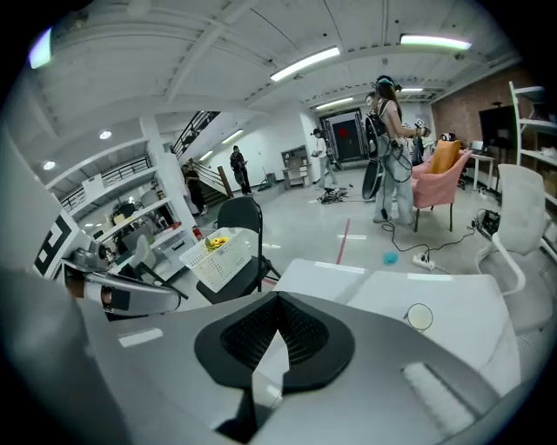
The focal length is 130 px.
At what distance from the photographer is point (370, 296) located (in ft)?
1.24

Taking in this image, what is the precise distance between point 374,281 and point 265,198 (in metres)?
3.50

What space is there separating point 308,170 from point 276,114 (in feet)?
7.15

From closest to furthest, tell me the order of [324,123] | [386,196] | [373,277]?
1. [373,277]
2. [386,196]
3. [324,123]

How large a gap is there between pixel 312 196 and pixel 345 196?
80.5 centimetres

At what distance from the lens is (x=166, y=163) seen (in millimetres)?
1538

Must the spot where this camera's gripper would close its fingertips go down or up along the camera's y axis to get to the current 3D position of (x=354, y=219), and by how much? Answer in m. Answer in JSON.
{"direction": "up", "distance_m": 0.151}

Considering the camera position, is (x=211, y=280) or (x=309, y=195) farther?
(x=309, y=195)

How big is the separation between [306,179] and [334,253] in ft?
10.47

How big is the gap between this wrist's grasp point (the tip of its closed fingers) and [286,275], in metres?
0.52

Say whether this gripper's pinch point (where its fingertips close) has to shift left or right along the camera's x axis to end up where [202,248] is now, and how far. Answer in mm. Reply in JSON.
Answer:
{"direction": "left", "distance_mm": 486}

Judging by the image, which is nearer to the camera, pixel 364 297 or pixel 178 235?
pixel 364 297

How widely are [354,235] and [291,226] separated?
3.077ft

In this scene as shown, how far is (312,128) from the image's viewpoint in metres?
4.04

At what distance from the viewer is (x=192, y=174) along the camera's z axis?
3.29m

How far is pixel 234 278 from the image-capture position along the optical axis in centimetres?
70.3

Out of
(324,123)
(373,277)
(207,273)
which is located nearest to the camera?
(373,277)

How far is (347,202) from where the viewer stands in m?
2.18

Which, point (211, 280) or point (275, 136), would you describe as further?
point (275, 136)

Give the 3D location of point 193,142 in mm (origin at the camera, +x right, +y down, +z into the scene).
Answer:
(-3437, -3387, 4233)

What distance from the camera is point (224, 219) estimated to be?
0.86m

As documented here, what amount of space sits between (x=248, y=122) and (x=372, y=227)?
5.20 metres

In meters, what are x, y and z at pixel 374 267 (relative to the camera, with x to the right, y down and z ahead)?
(0.785, 0.333, 0.915)

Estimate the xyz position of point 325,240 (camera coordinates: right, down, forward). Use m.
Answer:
(0.526, 0.156, 1.450)

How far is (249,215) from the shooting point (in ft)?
2.31

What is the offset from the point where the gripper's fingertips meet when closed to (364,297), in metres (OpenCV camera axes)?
(0.309, 0.199, 0.279)

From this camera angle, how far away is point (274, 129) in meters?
3.80
